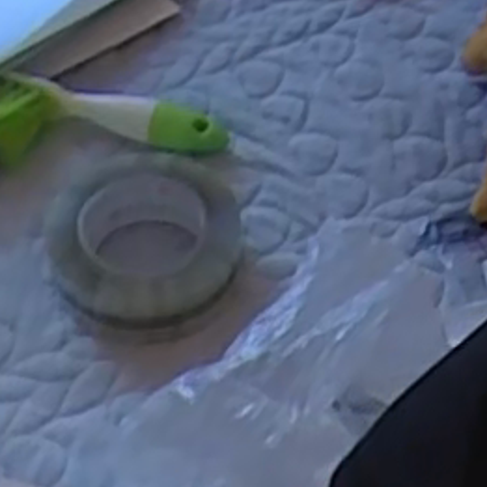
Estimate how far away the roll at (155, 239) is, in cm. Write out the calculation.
Edges: (45, 235), (242, 235)
True size: about 12.6 cm
Size in the image = 242 - 45 = 197 px
Focal length: about 1160 px
Distance = focal length * true size / size in the image = 1160 * 12.6 / 197 = 74.2 cm
